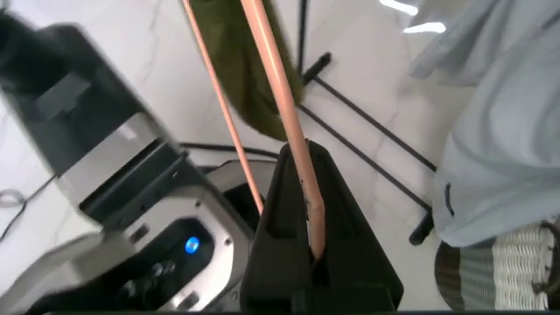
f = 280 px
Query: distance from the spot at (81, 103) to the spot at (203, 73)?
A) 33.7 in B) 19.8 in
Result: A)
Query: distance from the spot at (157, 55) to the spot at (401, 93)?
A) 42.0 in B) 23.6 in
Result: A)
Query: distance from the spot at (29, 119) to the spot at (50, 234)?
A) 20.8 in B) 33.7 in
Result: B)
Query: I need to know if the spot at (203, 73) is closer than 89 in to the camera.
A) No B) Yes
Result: B)
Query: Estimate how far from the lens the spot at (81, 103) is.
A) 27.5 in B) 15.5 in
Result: B)
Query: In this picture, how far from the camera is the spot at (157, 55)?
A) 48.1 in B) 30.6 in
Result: A)
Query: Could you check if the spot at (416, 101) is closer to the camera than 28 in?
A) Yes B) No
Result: B)
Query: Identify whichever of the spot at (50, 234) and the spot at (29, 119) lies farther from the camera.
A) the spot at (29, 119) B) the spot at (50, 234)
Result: B)
